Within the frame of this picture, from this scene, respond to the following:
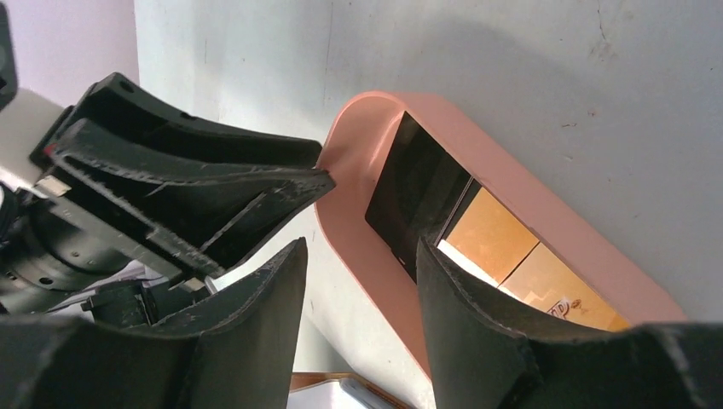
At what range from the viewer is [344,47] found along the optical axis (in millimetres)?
240

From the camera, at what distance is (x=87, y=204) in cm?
16.2

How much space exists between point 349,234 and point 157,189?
0.108m

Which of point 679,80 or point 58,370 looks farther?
point 679,80

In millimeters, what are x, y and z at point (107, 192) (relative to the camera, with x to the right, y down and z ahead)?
(-110, -5, 156)

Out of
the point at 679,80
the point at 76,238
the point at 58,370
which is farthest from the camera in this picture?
the point at 76,238

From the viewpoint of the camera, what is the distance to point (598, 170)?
14.9 centimetres

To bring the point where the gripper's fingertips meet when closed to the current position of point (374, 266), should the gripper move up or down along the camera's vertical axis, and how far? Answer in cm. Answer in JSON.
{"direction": "down", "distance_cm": 2.0}

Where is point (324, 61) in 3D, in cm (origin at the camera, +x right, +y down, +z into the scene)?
(-2.8, -10.0, 25.6)

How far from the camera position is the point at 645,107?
0.134 meters

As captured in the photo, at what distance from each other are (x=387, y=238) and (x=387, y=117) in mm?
74

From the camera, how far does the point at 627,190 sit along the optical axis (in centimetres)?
14.3

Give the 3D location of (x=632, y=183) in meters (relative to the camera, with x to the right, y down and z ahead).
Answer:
(0.104, -0.008, 0.142)

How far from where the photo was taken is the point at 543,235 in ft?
0.422

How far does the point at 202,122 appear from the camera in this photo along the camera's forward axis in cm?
20.8

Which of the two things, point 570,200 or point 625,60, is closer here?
point 625,60

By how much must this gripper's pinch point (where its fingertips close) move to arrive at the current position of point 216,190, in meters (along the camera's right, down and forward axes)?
(-0.072, -0.024, 0.034)

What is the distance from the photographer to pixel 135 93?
0.191m

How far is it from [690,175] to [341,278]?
225 millimetres

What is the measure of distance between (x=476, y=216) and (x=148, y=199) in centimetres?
15.6

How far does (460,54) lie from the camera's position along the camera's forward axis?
0.182 metres

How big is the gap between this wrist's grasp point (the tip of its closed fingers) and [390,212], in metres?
0.076

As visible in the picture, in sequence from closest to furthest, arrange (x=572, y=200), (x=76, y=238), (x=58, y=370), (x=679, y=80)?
(x=58, y=370), (x=679, y=80), (x=572, y=200), (x=76, y=238)

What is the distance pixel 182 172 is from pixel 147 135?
0.046 m

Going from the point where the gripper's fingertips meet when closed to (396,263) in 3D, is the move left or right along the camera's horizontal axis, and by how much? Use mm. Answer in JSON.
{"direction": "right", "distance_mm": 21}

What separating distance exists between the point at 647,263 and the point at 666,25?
8.7cm

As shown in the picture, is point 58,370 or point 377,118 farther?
point 377,118
